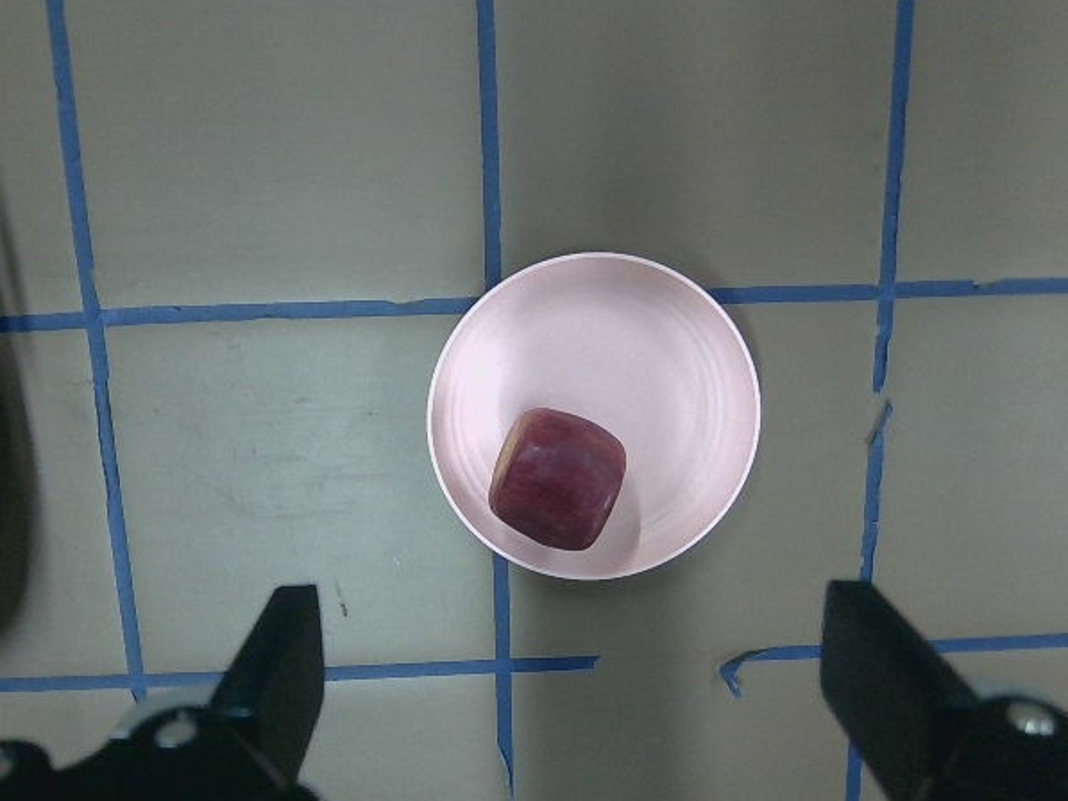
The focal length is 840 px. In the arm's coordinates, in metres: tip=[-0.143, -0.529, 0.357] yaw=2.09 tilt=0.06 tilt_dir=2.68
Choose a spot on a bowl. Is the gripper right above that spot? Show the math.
Bowl: at (605, 337)
Spot straight below the gripper: (513, 364)
Gap right in the image ≈ 0.056 m
Gap up in the image ≈ 0.017 m
Image right, in the arm's axes = (cos(yaw), sin(yaw)) = (cos(2.09), sin(2.09)) = (-0.496, 0.868)
Image up, in the arm's axes = (-sin(yaw), cos(yaw)) = (-0.868, -0.496)
Move = gap right × image right + gap up × image up = 0.056 × (-0.496, 0.868) + 0.017 × (-0.868, -0.496) = (-0.043, 0.040) m
Target = tip + move = (-0.143, -0.529) + (-0.043, 0.040) = (-0.186, -0.489) m
Distance to move = √((-0.043)² + 0.040²) = 0.059 m
Lined up (within 0.02 m)? 0.059 ≥ 0.02, so no
